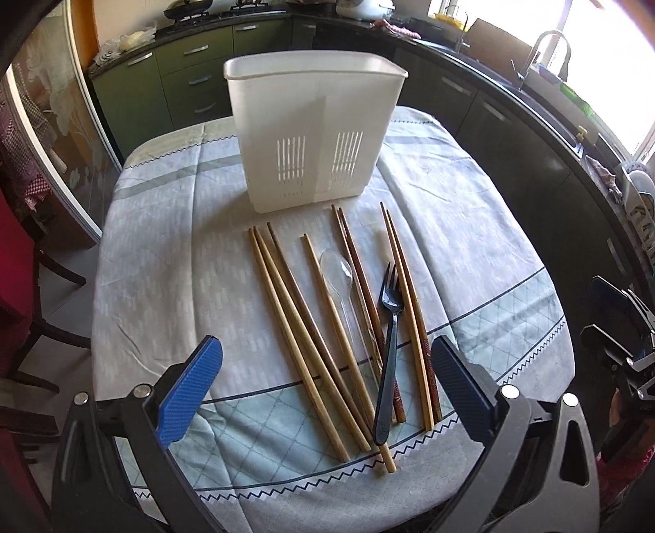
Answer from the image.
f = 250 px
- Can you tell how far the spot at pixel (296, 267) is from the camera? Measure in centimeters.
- Approximately 24.1 centimeters.
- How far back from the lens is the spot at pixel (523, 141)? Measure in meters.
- Approximately 0.534 meters.
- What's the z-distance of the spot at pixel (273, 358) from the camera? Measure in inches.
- Approximately 7.9 inches.
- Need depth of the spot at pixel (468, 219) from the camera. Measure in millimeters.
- Approximately 301 millimeters.
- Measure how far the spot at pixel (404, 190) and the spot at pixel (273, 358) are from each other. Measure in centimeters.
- Approximately 25.2 centimeters.
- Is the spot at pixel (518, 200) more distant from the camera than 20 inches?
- Yes.
